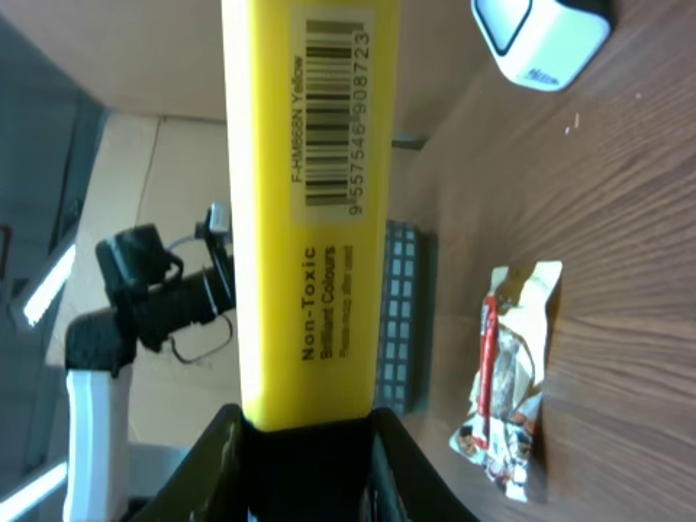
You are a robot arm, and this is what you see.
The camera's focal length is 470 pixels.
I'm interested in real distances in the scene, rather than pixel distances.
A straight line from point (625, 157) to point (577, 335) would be 14.1 cm long.
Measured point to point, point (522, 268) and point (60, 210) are 332.3 cm apart.
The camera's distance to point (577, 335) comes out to 38.8 cm.
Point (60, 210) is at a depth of 303.0 cm.
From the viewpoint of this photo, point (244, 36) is 6.6 cm away.
